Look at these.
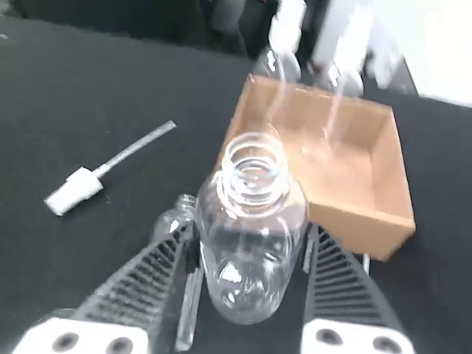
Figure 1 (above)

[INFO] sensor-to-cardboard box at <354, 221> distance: 25.0 centimeters.
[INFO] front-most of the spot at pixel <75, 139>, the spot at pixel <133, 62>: The spot at pixel <75, 139>.
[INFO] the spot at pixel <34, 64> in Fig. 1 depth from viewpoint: 38.6 centimeters.
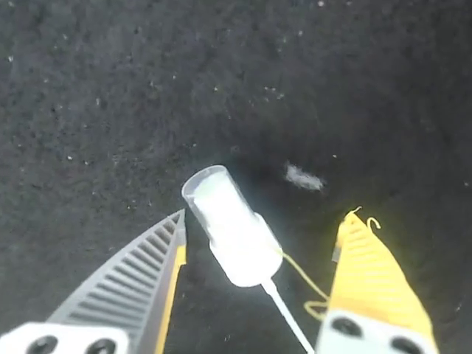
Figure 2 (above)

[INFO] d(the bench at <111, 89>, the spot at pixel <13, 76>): 3.2 centimeters.
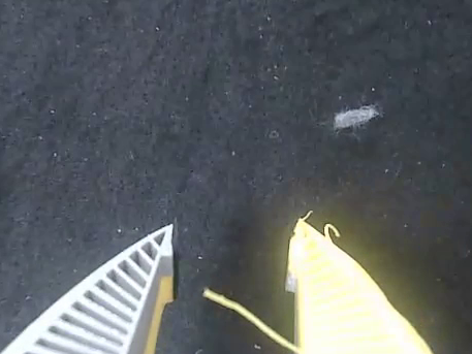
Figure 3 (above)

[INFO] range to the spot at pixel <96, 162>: 16.3 centimeters.
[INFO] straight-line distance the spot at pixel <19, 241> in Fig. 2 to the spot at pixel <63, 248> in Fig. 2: 1.9 centimeters.
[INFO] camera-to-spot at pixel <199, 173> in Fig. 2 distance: 12.5 centimeters.
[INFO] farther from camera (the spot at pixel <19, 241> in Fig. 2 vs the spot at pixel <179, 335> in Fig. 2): The spot at pixel <179, 335> in Fig. 2.
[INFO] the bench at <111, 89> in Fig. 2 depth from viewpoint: 11.2 centimeters.
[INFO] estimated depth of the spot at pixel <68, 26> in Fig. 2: 10.2 centimeters.
